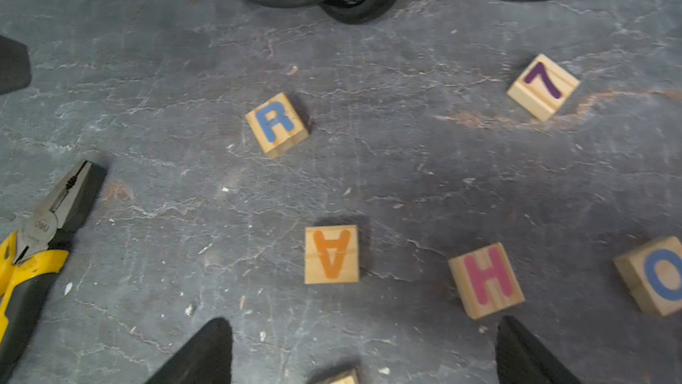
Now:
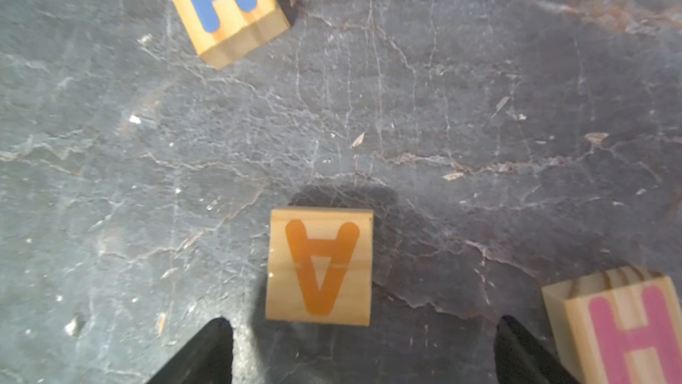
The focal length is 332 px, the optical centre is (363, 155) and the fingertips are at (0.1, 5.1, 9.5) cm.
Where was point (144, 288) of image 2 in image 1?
[232, 282]
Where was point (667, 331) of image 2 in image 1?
[502, 269]
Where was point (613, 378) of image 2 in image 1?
[478, 295]
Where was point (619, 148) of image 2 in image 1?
[481, 185]
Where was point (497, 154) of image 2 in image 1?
[420, 192]
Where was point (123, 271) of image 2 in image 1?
[219, 274]
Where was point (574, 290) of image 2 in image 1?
[460, 256]
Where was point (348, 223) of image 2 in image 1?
[344, 230]
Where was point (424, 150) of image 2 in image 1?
[382, 193]
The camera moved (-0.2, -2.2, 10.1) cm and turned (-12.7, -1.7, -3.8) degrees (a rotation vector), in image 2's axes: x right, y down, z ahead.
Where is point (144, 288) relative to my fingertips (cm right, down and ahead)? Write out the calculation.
Match in image 1: (232, 282)
Lens distortion: small
Without the rotation = (232, 282) rotated by (12.7, 1.7, 3.8) degrees = (245, 194)
Shift in x = 245 - 144 = 101 px
Pixels from centre = 245 - 363 = -118 px
Depth = (focal length * move right - pixels from centre * move ahead) / shift = (332 * (-0.2) - (-118) * 10.1) / 101 = (-66.4 - (-1191.8)) / 101 = 1125.4 / 101 = 11.1 cm
Right of the camera ~ -7.3 cm
Down from the camera ~ 4.1 cm
Offset = (right, down, depth) - fingertips = (-7.3, 4.1, 11.1) - (0.1, 5.1, 9.5) = (-7.4, -1.0, 1.6) cm
Would the fingertips close on that exact spot? no
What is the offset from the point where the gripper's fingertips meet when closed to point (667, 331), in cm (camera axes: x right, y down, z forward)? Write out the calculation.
Match in image 1: (502, 269)
Lens distortion: small
Without the rotation = (502, 269) rotated by (12.7, 1.7, 3.8) degrees = (501, 201)
Shift in x = 501 - 667 = -166 px
Pixels from centre = 501 - 363 = 138 px
Depth = (focal length * move right - pixels from centre * move ahead) / shift = (332 * (-0.2) - 138 * 10.1) / (-166) = (-66.4 - 1393.8) / (-166) = -1460.2 / (-166) = 8.8 cm
Right of the camera ~ 8.1 cm
Down from the camera ~ 4.4 cm
Offset = (right, down, depth) - fingertips = (8.1, 4.4, 8.8) - (0.1, 5.1, 9.5) = (8.0, -0.7, -0.7) cm
Would the fingertips close on that exact spot? no
